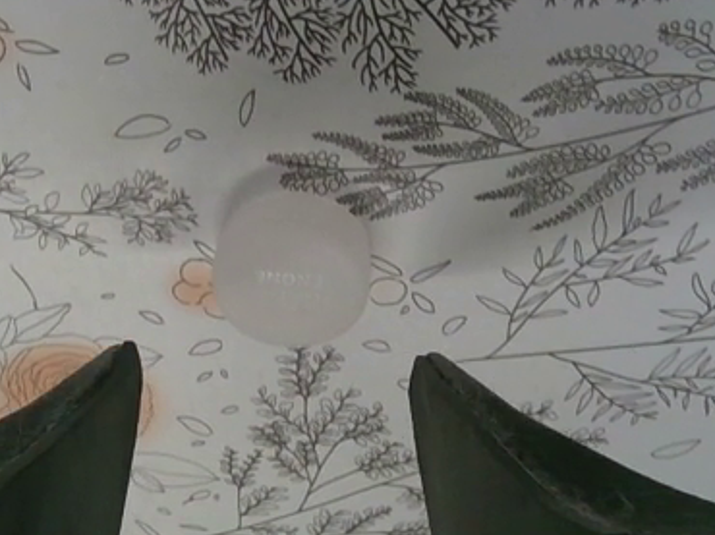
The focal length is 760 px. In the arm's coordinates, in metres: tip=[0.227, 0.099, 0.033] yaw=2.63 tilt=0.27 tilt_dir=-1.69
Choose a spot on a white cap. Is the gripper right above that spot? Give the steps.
White cap: pixel (296, 263)
Going straight down, the gripper lands at: (285, 294)
Gap right in the picture ≈ 0.002 m
Gap up in the picture ≈ 0.008 m
Picture right, in the arm's axes = (cos(yaw), sin(yaw)) = (cos(2.63), sin(2.63)) = (-0.872, 0.490)
Picture up, in the arm's axes = (-sin(yaw), cos(yaw)) = (-0.490, -0.872)
Move = gap right × picture right + gap up × picture up = 0.002 × (-0.872, 0.490) + 0.008 × (-0.490, -0.872) = (-0.006, -0.006) m
Goal = tip + move = (0.227, 0.099) + (-0.006, -0.006) = (0.221, 0.093) m
Length of the move = √((-0.006)² + (-0.006)²) = 0.008 m
Lined up (within 0.02 m)? 0.008 < 0.02, so yes
